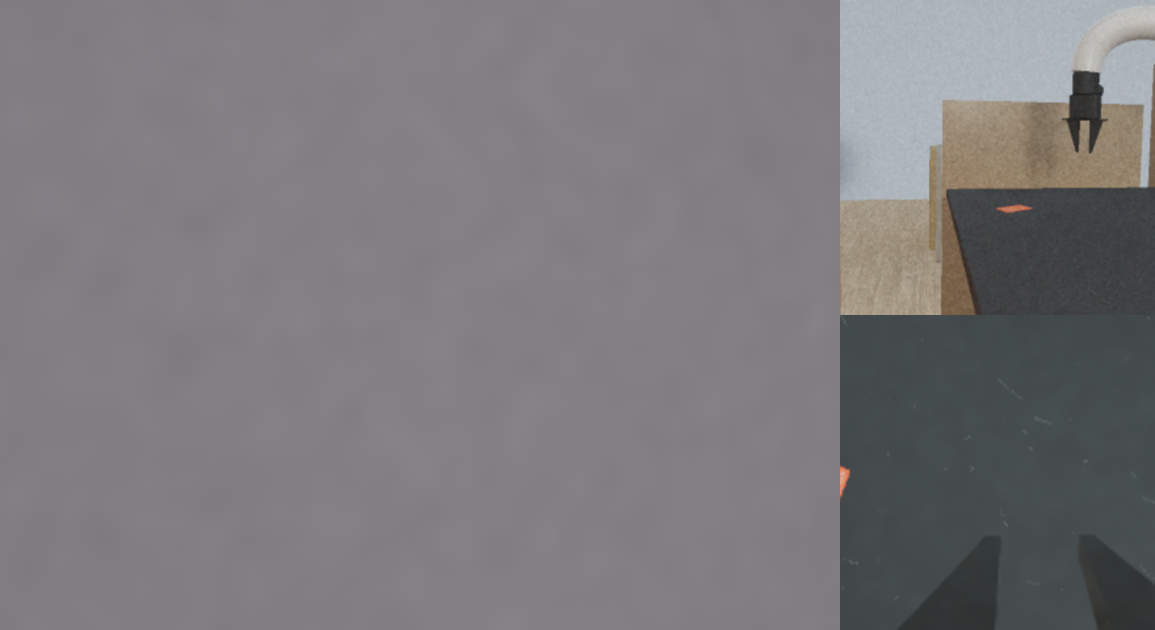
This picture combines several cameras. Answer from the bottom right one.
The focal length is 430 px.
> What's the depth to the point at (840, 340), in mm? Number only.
292
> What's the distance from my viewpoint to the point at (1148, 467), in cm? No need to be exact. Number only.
31
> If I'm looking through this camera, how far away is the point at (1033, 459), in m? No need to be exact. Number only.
0.31
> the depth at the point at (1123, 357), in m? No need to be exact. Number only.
0.29
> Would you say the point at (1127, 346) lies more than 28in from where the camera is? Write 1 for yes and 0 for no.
0
